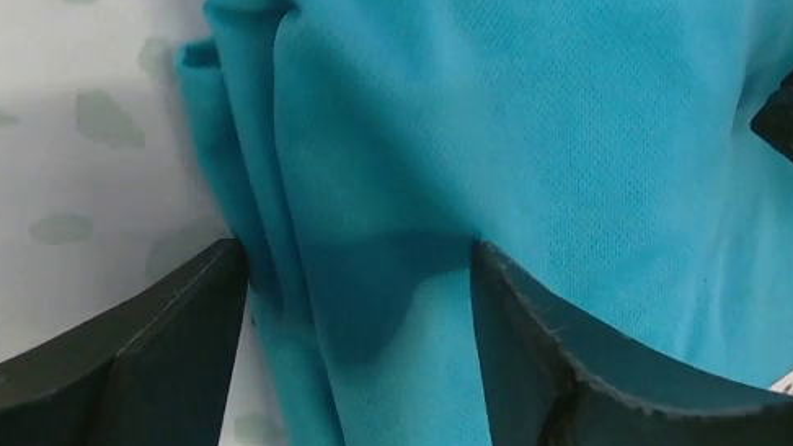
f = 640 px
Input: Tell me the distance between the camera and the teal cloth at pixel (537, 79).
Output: 144 mm.
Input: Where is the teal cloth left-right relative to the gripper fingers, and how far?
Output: Right: 42 mm.
